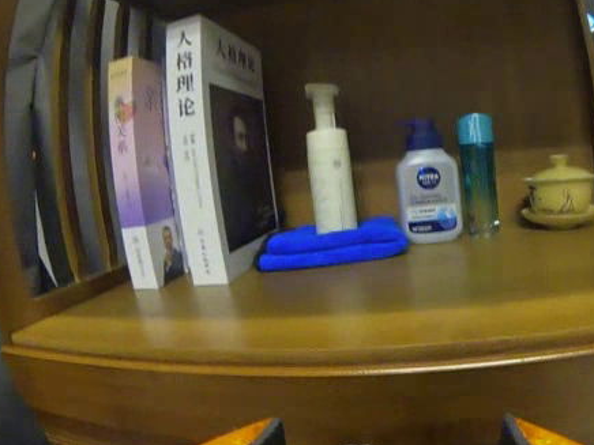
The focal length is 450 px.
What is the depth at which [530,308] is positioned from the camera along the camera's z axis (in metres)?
0.218

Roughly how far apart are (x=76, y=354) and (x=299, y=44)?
47.5 centimetres

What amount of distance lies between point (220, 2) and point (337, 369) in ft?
1.743

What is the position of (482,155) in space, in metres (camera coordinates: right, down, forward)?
(0.180, -0.078, 0.408)

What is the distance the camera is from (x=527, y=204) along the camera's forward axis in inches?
18.86

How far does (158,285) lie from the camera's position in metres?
0.388

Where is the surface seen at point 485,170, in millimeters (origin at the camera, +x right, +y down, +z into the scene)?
(184, -62, 412)

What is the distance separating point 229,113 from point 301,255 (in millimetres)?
169

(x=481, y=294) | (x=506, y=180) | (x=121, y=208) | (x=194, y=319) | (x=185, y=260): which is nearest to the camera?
(x=481, y=294)

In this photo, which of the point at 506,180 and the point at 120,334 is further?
the point at 506,180

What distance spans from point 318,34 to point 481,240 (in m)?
0.360

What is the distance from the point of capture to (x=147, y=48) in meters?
0.505

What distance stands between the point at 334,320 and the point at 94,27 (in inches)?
16.49

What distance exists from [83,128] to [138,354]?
28.3cm

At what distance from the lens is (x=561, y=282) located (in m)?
0.248

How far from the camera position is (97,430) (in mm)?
256

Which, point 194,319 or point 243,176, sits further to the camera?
point 243,176

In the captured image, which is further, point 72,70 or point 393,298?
point 72,70

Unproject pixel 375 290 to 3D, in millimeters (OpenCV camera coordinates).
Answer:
(53, 53, 298)

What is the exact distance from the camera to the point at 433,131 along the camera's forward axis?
415 millimetres

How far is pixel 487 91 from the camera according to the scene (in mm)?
482

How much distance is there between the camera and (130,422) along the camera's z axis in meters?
0.244

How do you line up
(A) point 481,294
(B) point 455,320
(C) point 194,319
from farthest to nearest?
(C) point 194,319 > (A) point 481,294 > (B) point 455,320
